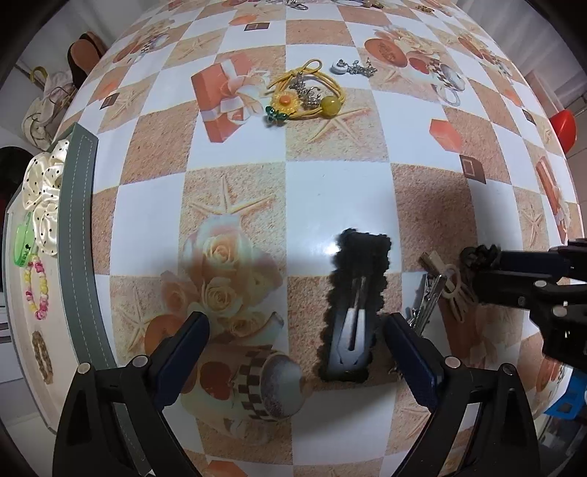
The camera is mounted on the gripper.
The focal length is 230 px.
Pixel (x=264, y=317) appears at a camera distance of 12 centimeters.
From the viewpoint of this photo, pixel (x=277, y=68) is 14 centimeters away.
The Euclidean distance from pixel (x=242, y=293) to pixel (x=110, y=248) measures 11 centimeters.
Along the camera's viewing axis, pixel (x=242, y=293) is 12 centimeters out.
